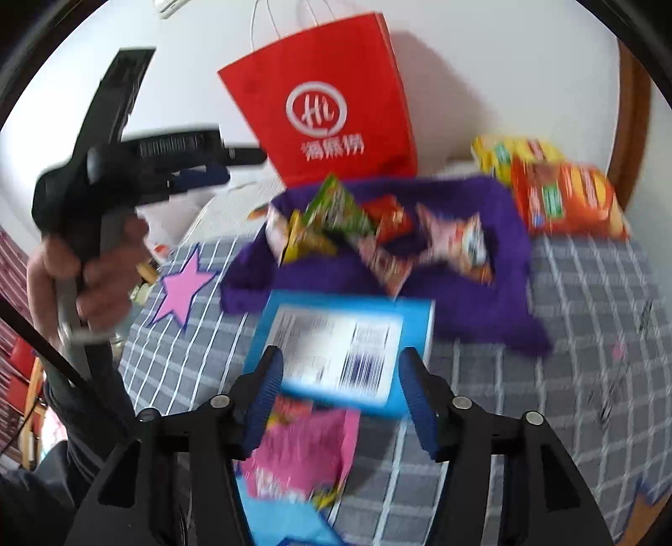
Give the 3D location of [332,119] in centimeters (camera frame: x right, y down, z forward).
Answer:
(-1.1, -22.3, 29.5)

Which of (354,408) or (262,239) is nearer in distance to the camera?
(354,408)

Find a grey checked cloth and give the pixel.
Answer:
(588,294)

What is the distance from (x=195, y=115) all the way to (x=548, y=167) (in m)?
0.650

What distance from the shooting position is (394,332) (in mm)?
189

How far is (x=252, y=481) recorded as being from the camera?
18.3 centimetres

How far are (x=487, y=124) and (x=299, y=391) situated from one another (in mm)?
490

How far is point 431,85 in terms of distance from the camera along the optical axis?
30.8cm

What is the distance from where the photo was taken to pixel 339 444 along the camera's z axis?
0.173 m

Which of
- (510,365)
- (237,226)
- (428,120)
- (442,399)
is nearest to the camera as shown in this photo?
(442,399)

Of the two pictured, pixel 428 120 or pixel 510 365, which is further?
pixel 428 120

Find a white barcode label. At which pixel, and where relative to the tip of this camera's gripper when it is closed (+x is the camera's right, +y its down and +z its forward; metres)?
[336, 349], offset (-0.005, 0.012, 0.066)

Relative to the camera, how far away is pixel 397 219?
31.0 centimetres

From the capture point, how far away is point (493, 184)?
0.274 m

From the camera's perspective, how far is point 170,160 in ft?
0.361

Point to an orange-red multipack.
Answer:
(567, 200)

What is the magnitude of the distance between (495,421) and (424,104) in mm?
456

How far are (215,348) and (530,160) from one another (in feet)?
1.597

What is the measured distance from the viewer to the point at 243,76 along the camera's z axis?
244 mm

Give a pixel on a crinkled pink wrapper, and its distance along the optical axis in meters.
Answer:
(302, 458), 0.160 meters

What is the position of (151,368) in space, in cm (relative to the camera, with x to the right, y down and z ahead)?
(-30.4, 13.1, 31.6)

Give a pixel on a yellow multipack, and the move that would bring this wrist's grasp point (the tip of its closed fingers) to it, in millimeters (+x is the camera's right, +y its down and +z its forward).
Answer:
(516, 153), offset (254, -229, 146)
